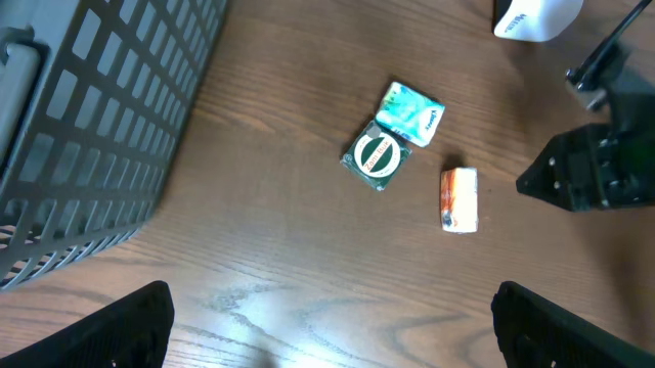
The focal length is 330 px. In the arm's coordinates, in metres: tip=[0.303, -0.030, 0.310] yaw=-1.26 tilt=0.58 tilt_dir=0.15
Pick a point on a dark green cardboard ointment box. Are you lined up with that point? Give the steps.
Dark green cardboard ointment box: pixel (379, 152)
Where the gripper would land: (302, 240)
Gap right in the picture ≈ 0.090 m
Gap up in the picture ≈ 0.106 m
Picture right, in the arm's axes = (cos(yaw), sin(yaw)) = (cos(-1.26), sin(-1.26)) = (0.306, -0.952)
Picture up, in the arm's axes = (-sin(yaw), cos(yaw)) = (0.952, 0.306)
Move = gap right × picture right + gap up × picture up = 0.090 × (0.306, -0.952) + 0.106 × (0.952, 0.306) = (0.128, -0.053) m
New position = tip + move = (0.303, -0.030) + (0.128, -0.053) = (0.431, -0.083) m
Length of the move = √(0.128² + (-0.053)²) = 0.139 m
Lined up (within 0.02 m)? 0.139 ≥ 0.02, so no
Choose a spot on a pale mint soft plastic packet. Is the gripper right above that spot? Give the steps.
Pale mint soft plastic packet: pixel (410, 113)
Where the gripper would land: (302, 240)
Gap right in the picture ≈ 0.127 m
Gap up in the picture ≈ 0.153 m
Picture right, in the arm's axes = (cos(yaw), sin(yaw)) = (cos(-1.26), sin(-1.26)) = (0.306, -0.952)
Picture up, in the arm's axes = (-sin(yaw), cos(yaw)) = (0.952, 0.306)
Move = gap right × picture right + gap up × picture up = 0.127 × (0.306, -0.952) + 0.153 × (0.952, 0.306) = (0.185, -0.074) m
New position = tip + move = (0.303, -0.030) + (0.185, -0.074) = (0.488, -0.104) m
Length of the move = √(0.185² + (-0.074)²) = 0.199 m
Lined up (within 0.02 m)? 0.199 ≥ 0.02, so no
